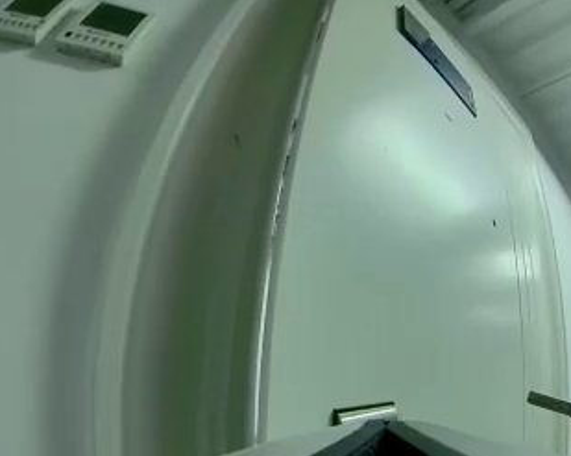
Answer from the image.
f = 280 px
Need to know if the surface at 302,240 is further from the camera than the surface at 523,106. Format: JSON Answer: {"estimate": false}
is the surface at 459,305 further away than 200mm from cam
Format: JSON Answer: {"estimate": true}
What's the z-distance of the surface at 163,288 from the camera in millimeters? Roughly is fine. Format: JSON Answer: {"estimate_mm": 210}
